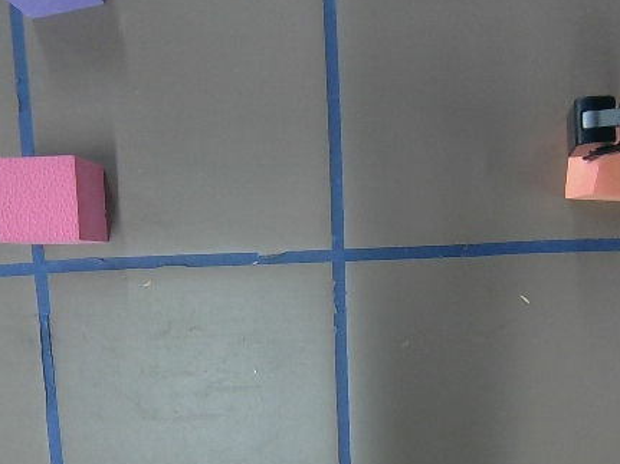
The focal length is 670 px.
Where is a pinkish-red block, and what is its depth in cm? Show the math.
Position in the image: (49, 198)
Opposite edges: (47, 157), (51, 243)
Size in pixels = sqrt((51 - 47)**2 + (243 - 157)**2) = 86 px
Physical size ~ 6.0 cm
Depth = focal length * physical size / size in pixels = 670 * 6.0 / 86 = 46.7 cm
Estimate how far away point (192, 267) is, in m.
0.54
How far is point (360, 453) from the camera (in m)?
0.55
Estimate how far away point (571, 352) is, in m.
0.54
